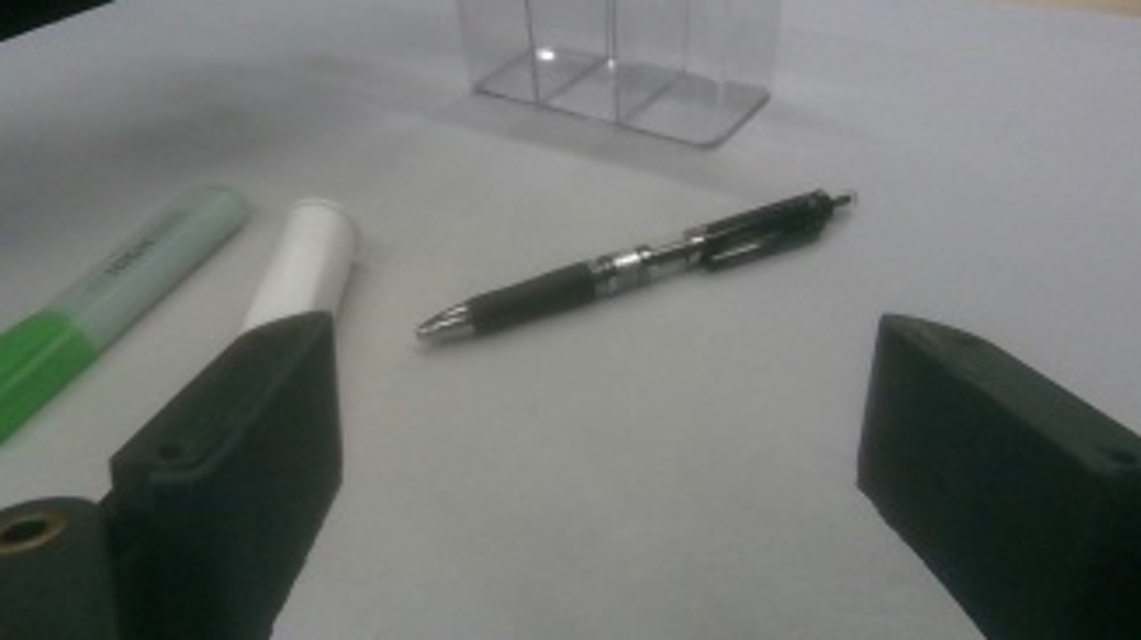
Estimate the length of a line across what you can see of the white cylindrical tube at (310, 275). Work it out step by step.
Actual span ~ 2.2 cm
Edge pixels: (274, 260), (341, 289)
Span in pixels = sqrt((341 - 274)**2 + (289 - 260)**2) = 73 px
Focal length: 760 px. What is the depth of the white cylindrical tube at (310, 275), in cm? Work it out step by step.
Distance from the camera = focal length * actual span / span in pixels = 760 * 2.2 / 73 = 22.9 cm
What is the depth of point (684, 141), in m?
0.30
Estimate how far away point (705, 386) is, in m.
0.20
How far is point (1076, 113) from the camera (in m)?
0.29
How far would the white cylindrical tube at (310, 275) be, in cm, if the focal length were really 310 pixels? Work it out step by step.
Distance from the camera = focal length * actual span / span in pixels = 310 * 2.2 / 73 = 9.3 cm
